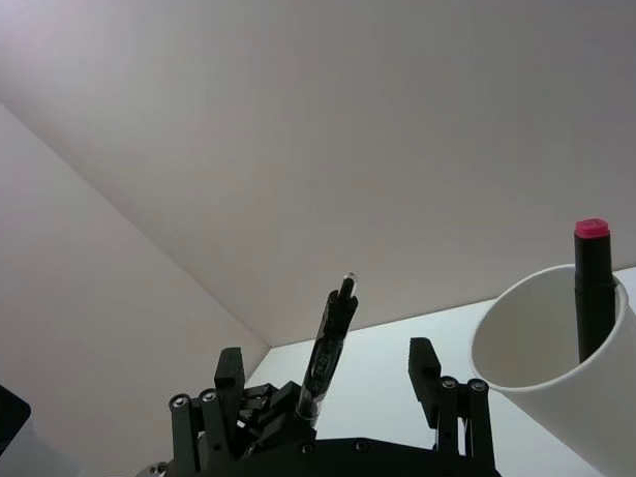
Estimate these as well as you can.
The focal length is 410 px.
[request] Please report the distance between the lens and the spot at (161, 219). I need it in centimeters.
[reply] 75.3
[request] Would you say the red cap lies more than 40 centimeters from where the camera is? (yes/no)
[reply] No.
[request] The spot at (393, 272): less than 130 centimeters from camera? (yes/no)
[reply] Yes.
